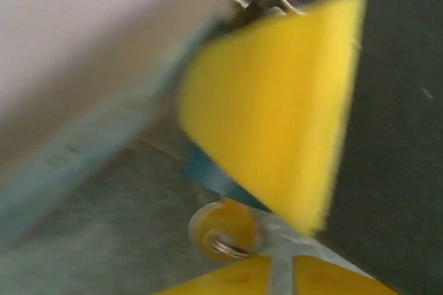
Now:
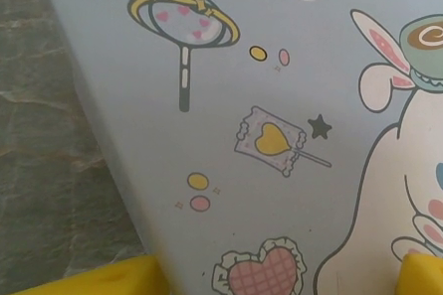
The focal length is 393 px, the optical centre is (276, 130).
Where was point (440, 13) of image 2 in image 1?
out of view
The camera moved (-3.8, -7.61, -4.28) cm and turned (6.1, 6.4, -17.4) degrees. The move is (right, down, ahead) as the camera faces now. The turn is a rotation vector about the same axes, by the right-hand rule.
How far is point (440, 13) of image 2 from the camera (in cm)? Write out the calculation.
In image 1: out of view, so can't triangulate
Estimated depth ~ 11.2 cm
